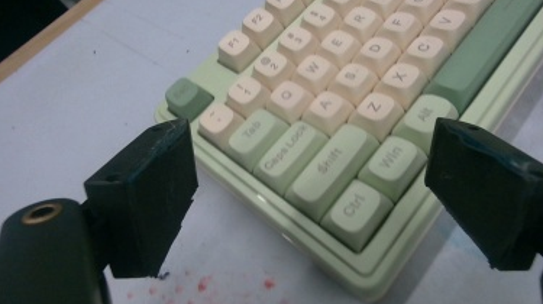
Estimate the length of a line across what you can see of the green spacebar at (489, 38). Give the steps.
True span ≈ 1.7 cm
Edges: (475, 27), (507, 52)
Span in pixels = √((507 − 475)² + (52 − 27)²) = 41 px
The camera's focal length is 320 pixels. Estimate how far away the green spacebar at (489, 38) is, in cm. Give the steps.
Depth = focal length × true span / span in pixels = 320 × 1.7 / 41 = 13.3 cm
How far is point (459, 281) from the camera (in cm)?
11.7
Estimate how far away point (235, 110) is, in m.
0.150
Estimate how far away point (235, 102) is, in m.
0.147
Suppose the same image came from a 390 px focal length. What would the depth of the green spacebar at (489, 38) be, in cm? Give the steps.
Depth = focal length × true span / span in pixels = 390 × 1.7 / 41 = 16.2 cm
